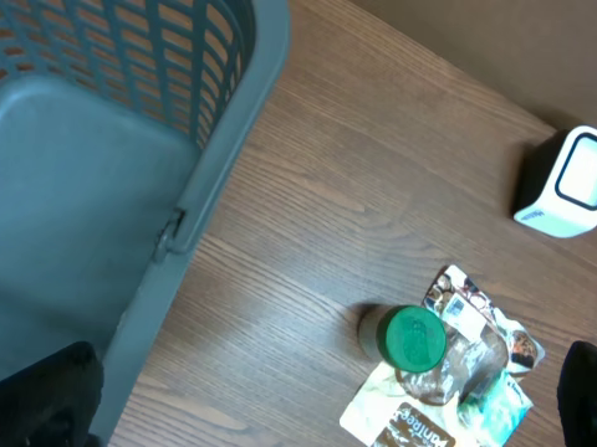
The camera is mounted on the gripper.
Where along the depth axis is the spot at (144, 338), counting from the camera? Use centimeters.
Roughly 18.2 cm.
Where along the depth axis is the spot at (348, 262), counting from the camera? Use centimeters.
Roughly 48.8 cm.
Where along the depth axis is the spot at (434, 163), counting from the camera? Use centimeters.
Roughly 53.5 cm.
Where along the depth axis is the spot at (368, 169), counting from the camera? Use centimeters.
Roughly 51.5 cm.
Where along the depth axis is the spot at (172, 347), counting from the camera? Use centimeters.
Roughly 43.5 cm.
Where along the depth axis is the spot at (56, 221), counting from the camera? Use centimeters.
Roughly 42.3 cm.
